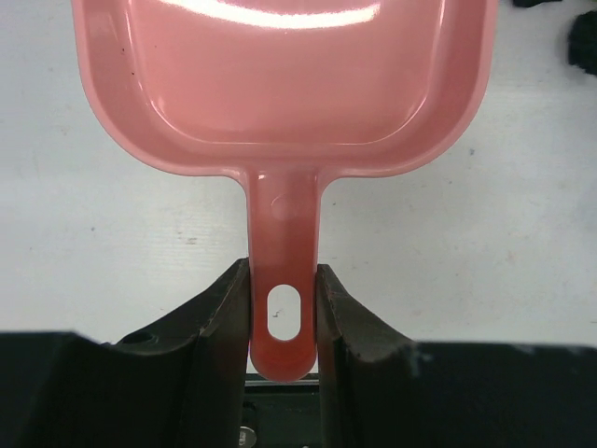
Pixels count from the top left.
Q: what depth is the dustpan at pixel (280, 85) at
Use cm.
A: 14.1
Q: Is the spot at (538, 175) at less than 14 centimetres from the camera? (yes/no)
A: No
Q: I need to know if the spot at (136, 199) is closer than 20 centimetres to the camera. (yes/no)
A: No
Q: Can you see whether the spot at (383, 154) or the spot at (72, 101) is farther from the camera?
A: spot at (72, 101)
